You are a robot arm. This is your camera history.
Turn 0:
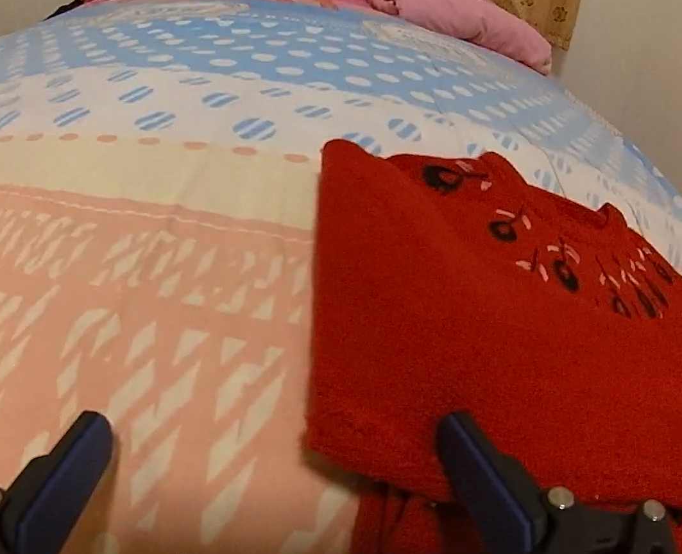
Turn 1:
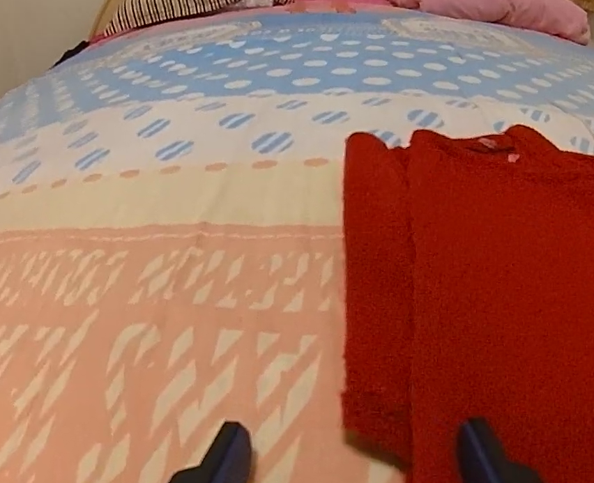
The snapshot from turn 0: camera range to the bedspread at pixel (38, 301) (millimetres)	126
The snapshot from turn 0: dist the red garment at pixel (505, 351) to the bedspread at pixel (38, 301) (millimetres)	188
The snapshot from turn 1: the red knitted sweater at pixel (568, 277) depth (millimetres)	153
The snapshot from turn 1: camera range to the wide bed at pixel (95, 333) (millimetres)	166
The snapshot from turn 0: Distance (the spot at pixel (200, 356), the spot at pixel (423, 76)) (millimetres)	491
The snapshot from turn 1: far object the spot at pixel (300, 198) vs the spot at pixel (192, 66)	spot at pixel (192, 66)
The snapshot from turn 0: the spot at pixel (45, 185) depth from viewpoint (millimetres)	177
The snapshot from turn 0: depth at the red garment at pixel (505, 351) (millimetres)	139
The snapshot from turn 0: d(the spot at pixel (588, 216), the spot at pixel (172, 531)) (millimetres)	346
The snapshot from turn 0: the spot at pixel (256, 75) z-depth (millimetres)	354
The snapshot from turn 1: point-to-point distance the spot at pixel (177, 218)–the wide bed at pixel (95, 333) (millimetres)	85
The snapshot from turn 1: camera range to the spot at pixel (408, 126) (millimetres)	315
